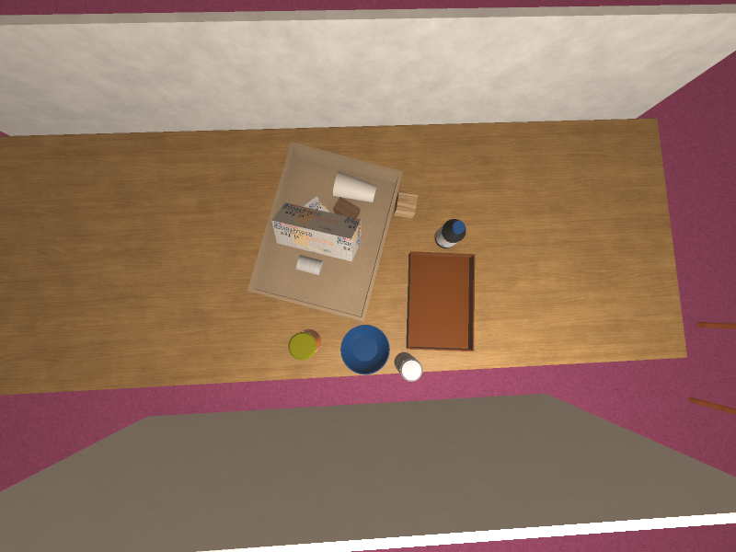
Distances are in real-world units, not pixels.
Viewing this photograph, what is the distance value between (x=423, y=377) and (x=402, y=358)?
3.151 ft

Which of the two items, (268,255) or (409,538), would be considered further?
(268,255)

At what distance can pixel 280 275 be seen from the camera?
976mm

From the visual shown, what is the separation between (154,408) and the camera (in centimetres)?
171.6

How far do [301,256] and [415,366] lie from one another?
0.40m

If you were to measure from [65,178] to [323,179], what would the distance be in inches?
27.47

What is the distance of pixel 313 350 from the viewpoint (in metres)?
0.84

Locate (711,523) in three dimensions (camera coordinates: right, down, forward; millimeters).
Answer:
(709, 509, 746)

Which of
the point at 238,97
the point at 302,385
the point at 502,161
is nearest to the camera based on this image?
the point at 238,97

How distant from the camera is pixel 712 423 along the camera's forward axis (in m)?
1.80

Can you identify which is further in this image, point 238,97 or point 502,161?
point 502,161

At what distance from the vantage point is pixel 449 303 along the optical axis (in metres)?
0.98

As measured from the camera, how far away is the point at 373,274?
0.91 m

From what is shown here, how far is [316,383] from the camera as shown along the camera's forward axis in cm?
175.3

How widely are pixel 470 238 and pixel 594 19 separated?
52.8cm

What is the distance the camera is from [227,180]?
1.00 m

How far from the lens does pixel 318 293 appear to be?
0.97 meters

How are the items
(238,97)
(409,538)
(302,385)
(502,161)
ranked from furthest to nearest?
(302,385), (502,161), (238,97), (409,538)

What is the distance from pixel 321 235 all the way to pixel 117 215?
1.911 feet

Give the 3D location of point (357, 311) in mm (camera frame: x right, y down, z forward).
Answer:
(-29, 95, 975)

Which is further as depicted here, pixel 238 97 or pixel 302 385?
pixel 302 385

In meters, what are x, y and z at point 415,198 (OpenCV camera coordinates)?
(0.126, -0.206, 0.959)

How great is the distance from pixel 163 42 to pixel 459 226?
2.449 ft
